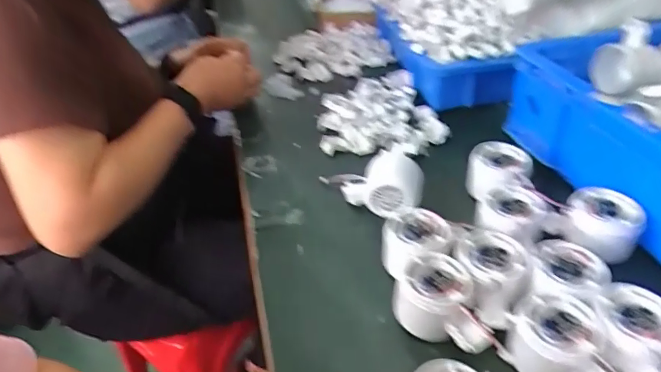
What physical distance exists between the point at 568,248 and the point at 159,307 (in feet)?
1.756

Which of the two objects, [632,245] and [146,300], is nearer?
[632,245]

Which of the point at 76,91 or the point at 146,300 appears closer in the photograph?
the point at 76,91

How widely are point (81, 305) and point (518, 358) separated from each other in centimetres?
58.5

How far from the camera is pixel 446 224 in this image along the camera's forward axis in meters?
0.445

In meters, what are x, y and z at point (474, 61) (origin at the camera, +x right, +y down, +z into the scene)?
(0.199, -0.172, 0.650)

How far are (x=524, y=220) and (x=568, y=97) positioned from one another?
162 mm

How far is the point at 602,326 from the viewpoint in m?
0.352

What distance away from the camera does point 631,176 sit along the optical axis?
453 millimetres

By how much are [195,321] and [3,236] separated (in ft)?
0.901

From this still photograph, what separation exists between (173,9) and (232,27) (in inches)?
18.53

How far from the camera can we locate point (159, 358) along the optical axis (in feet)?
2.655

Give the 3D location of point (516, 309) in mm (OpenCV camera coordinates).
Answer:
(147, 98, 370)

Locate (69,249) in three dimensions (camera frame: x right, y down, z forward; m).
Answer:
(-0.292, 0.071, 0.527)

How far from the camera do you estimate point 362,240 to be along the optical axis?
0.506m

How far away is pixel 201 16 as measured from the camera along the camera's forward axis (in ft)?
4.238

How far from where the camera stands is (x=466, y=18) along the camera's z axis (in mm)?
682

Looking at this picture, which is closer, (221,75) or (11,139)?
(11,139)

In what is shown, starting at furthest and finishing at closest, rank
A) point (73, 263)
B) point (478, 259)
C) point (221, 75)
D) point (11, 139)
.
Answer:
1. point (221, 75)
2. point (73, 263)
3. point (11, 139)
4. point (478, 259)

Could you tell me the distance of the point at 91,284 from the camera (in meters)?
0.645

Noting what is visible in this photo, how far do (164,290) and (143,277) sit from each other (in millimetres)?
33

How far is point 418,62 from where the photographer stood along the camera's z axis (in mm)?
700

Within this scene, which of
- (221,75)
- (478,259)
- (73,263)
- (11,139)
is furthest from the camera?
(221,75)
